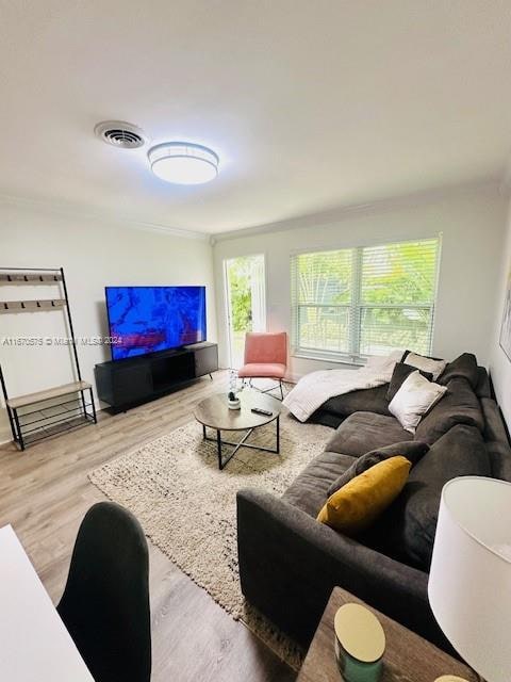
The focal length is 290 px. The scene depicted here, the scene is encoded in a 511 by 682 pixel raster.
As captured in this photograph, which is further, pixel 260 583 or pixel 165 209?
pixel 165 209

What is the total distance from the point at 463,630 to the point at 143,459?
2603 millimetres

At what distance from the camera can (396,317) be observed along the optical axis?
11.9 ft

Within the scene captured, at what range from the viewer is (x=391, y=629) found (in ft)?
2.60

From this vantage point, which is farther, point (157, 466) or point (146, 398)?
point (146, 398)

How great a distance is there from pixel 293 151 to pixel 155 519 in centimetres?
267

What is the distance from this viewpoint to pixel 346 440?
220 centimetres

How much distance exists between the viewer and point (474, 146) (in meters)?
2.04

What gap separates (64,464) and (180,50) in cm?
305

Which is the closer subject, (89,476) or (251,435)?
(89,476)

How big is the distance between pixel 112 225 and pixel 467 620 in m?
4.40

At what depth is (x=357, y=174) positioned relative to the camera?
2.51 meters

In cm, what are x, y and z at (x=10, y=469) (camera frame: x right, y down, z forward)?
(-216, 113, 258)

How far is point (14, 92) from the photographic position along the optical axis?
1.37 m

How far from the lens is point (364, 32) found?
43.3 inches

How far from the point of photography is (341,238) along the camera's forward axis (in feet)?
12.6

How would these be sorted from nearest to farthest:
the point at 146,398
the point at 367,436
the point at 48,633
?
the point at 48,633, the point at 367,436, the point at 146,398

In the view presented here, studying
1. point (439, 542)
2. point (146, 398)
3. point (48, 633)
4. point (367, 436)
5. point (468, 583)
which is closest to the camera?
point (468, 583)

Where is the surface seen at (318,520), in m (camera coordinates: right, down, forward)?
(0.26, 0.72, 1.18)

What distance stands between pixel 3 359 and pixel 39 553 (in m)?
2.06

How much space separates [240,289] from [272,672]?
511cm

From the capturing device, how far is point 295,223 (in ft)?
13.6

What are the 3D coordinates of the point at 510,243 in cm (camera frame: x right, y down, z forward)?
(207, -79, 239)
